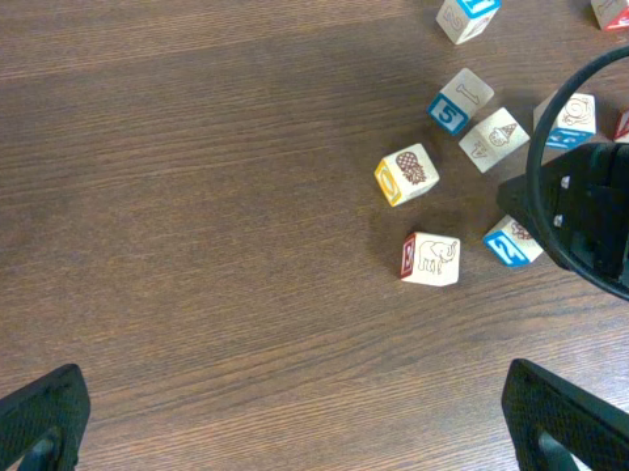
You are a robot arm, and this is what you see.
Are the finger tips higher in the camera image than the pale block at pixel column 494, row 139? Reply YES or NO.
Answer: NO.
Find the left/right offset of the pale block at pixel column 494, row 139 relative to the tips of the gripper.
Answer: Looks like 0.140m to the right.
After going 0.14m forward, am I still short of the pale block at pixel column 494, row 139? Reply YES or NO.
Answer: YES
